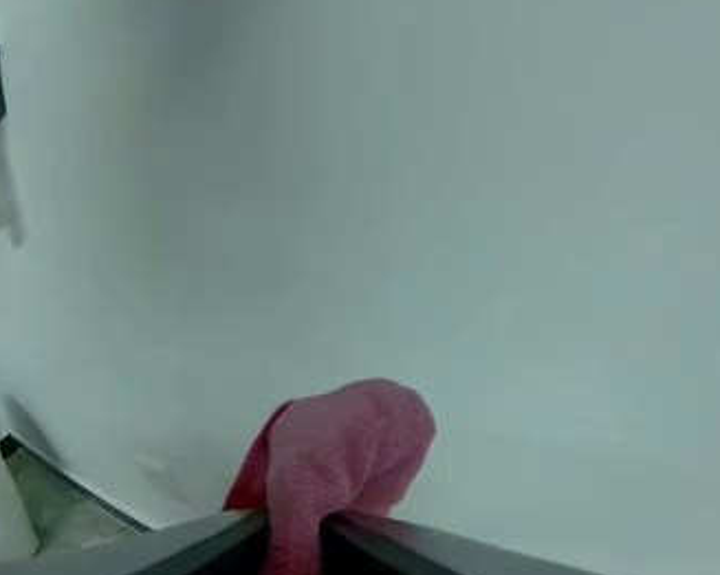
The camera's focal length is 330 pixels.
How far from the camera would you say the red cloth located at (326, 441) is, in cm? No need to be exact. Looks like 10 cm.
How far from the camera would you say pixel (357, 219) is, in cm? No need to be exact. Looks like 23 cm.
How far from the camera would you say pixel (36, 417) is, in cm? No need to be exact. Looks like 62 cm.
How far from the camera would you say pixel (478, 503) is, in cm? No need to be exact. Looks like 27 cm.
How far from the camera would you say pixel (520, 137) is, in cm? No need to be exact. Looks like 19 cm.
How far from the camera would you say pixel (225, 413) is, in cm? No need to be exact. Looks like 34 cm.
